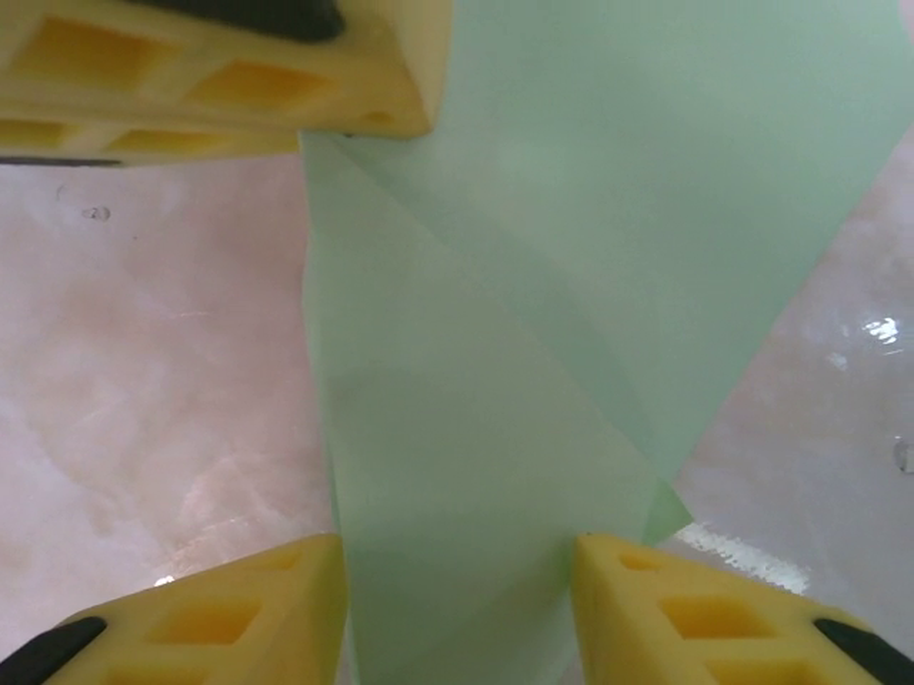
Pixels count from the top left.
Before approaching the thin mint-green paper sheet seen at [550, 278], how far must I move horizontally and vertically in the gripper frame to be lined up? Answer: right: 1.9 centimeters, up: 3.5 centimeters
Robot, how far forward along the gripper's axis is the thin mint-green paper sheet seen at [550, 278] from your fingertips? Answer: 4.2 centimeters
